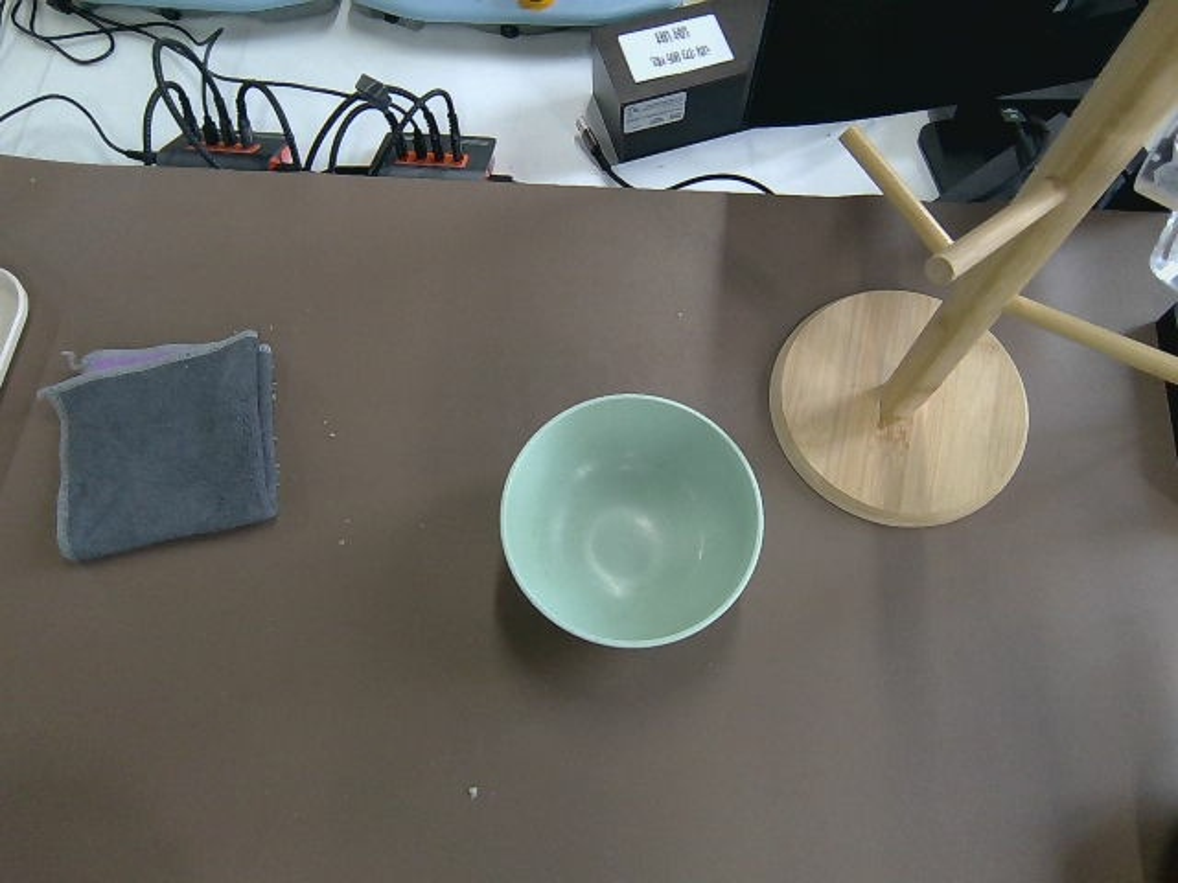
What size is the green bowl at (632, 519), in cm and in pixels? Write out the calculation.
Real span ≈ 13.3 cm
Edge pixels: (501, 520), (762, 520)
Span in pixels = 762 - 501 = 261 px
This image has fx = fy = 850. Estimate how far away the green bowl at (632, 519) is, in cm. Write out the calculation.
Depth = focal length * real span / span in pixels = 850 * 13.3 / 261 = 43.3 cm
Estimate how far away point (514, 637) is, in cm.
46.8
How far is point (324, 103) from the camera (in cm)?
72.2
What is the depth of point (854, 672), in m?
0.46
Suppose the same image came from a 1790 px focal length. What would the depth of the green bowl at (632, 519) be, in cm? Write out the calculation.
Depth = focal length * real span / span in pixels = 1790 * 13.3 / 261 = 91.2 cm
